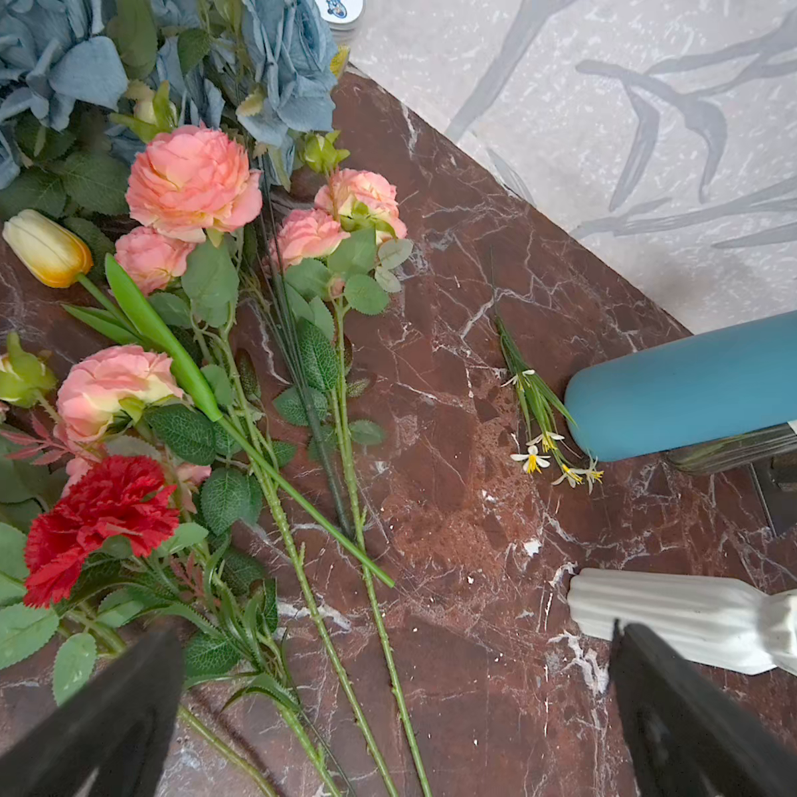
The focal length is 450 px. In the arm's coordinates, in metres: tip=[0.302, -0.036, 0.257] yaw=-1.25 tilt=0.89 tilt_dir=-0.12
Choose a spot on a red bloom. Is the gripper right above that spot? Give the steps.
Red bloom: pixel (117, 499)
Where the gripper would land: (232, 583)
Offset right in the picture ≈ -0.066 m
Offset up in the picture ≈ 0.040 m
Picture right, in the arm's axes = (cos(yaw), sin(yaw)) = (cos(-1.25), sin(-1.25)) = (0.315, -0.949)
Picture up, in the arm's axes = (-sin(yaw), cos(yaw)) = (0.949, 0.315)
Move = offset right · picture right + offset up · picture up = -0.066 · (0.315, -0.949) + 0.040 · (0.949, 0.315) = (0.017, 0.075) m
New position = tip + move = (0.302, -0.036) + (0.017, 0.075) = (0.319, 0.039) m
Length of the move = √(0.017² + 0.075²) = 0.077 m
Lined up (within 0.02 m)? 0.077 ≥ 0.02, so no
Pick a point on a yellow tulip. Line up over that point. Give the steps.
Yellow tulip: pixel (56, 256)
Where the gripper would land: (232, 583)
Offset right in the picture ≈ -0.121 m
Offset up in the picture ≈ 0.174 m
Picture right, in the arm's axes = (cos(yaw), sin(yaw)) = (cos(-1.25), sin(-1.25)) = (0.315, -0.949)
Picture up, in the arm's axes = (-sin(yaw), cos(yaw)) = (0.949, 0.315)
Move = offset right · picture right + offset up · picture up = -0.121 · (0.315, -0.949) + 0.174 · (0.949, 0.315) = (0.127, 0.170) m
New position = tip + move = (0.302, -0.036) + (0.127, 0.170) = (0.429, 0.134) m
Length of the move = √(0.127² + 0.170²) = 0.212 m
Lined up to begin with (within 0.02 m)? 0.212 ≥ 0.02, so no
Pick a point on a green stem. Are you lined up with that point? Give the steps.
Green stem: pixel (339, 394)
Where the gripper would land: (232, 583)
Offset right in the picture ≈ 0.069 m
Offset up in the picture ≈ 0.130 m
Picture right, in the arm's axes = (cos(yaw), sin(yaw)) = (cos(-1.25), sin(-1.25)) = (0.315, -0.949)
Picture up, in the arm's axes = (-sin(yaw), cos(yaw)) = (0.949, 0.315)
Move = offset right · picture right + offset up · picture up = 0.069 · (0.315, -0.949) + 0.130 · (0.949, 0.315) = (0.145, -0.025) m
New position = tip + move = (0.302, -0.036) + (0.145, -0.025) = (0.447, -0.061) m
Length of the move = √(0.145² + (-0.025)²) = 0.147 m
Lined up (within 0.02 m)? 0.147 ≥ 0.02, so no
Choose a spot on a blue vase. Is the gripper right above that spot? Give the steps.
Blue vase: pixel (755, 374)
Where the gripper would land: (232, 583)
Offset right in the picture ≈ 0.340 m
Offset up in the picture ≈ 0.136 m
Picture right, in the arm's axes = (cos(yaw), sin(yaw)) = (cos(-1.25), sin(-1.25)) = (0.315, -0.949)
Picture up, in the arm's axes = (-sin(yaw), cos(yaw)) = (0.949, 0.315)
Move = offset right · picture right + offset up · picture up = 0.340 · (0.315, -0.949) + 0.136 · (0.949, 0.315) = (0.236, -0.280) m
New position = tip + move = (0.302, -0.036) + (0.236, -0.280) = (0.538, -0.316) m
Length of the move = √(0.236² + (-0.280)²) = 0.366 m
Lined up (within 0.02 m)? 0.366 ≥ 0.02, so no
